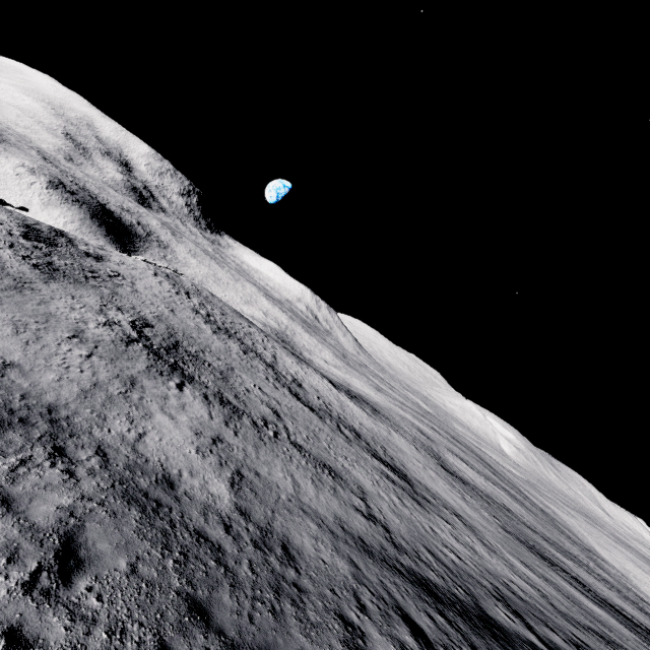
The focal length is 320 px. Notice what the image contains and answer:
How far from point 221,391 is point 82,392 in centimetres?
859

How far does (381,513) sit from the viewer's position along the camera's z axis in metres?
16.7

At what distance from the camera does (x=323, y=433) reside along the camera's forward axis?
2448cm

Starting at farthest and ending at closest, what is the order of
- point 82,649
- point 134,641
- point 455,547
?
point 455,547 → point 134,641 → point 82,649

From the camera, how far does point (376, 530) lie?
14.5m

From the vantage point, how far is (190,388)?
55.6 feet

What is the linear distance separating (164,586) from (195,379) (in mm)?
13400

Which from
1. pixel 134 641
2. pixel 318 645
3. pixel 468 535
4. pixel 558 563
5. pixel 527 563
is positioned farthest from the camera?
pixel 558 563

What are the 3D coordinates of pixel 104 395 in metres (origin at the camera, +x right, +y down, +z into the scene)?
(-7.98, 2.55, 11.74)

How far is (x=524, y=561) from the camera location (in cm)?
2538

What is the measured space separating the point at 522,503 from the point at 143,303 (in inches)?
3024

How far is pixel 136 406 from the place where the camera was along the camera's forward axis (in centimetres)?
1236

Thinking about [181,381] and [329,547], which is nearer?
[329,547]

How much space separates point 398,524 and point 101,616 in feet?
48.4

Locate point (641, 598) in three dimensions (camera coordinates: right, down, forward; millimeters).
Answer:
(51014, 44136, 52406)

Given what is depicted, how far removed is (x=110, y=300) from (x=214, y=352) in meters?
8.34

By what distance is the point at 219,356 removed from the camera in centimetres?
2683

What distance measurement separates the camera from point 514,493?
73000 millimetres

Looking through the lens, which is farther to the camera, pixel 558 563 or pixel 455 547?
pixel 558 563

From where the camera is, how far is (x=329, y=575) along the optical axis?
9500mm

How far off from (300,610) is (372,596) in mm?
3242

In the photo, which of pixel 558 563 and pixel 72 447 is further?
pixel 558 563

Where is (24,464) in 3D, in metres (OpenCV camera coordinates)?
(-6.60, 3.07, 7.15)
